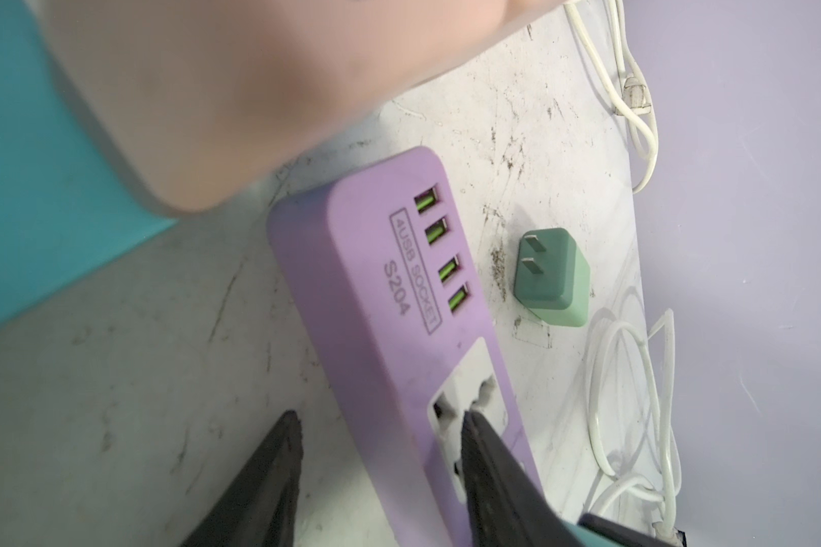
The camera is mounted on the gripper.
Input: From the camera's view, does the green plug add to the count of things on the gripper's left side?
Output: No.
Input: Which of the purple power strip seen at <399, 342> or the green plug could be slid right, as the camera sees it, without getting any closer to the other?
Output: The green plug.
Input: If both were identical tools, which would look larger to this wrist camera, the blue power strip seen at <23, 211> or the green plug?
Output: The blue power strip.
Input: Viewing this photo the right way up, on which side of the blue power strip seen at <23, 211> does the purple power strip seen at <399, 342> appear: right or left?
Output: Right.
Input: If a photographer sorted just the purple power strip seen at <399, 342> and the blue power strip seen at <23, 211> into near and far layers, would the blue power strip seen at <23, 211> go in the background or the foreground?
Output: The foreground.
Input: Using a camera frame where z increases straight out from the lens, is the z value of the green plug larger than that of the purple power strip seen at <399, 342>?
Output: Yes.
